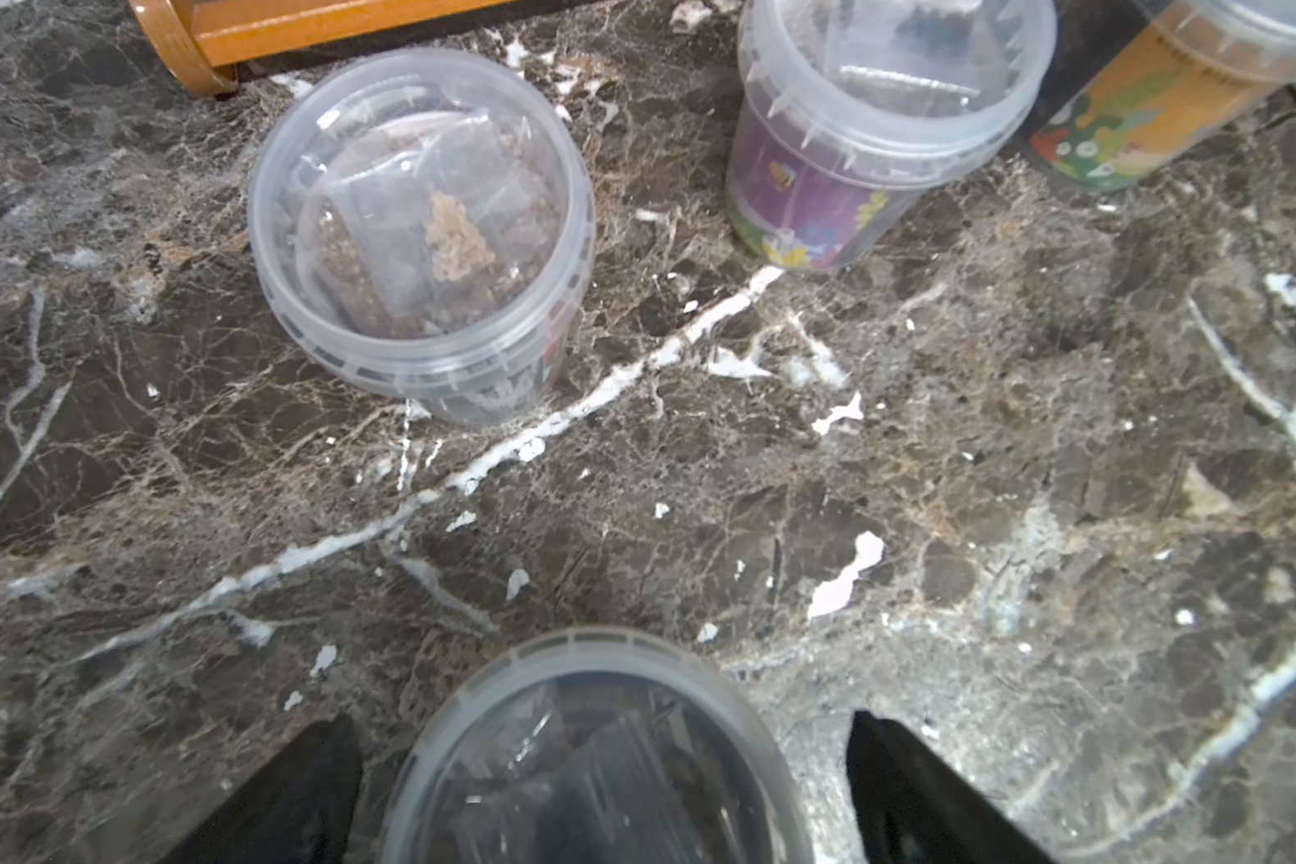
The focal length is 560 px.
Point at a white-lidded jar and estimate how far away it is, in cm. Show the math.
Position in the image: (423, 205)
Edge pixels: (256, 163), (588, 283)
Span in the image = sqrt((588 - 256)^2 + (283 - 163)^2) = 353 px
Real span ≈ 7.0 cm
Depth = focal length * real span / span in the image = 560 * 7.0 / 353 = 11.1 cm
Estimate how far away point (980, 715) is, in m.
0.149
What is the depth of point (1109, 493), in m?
0.165
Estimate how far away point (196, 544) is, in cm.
15.7
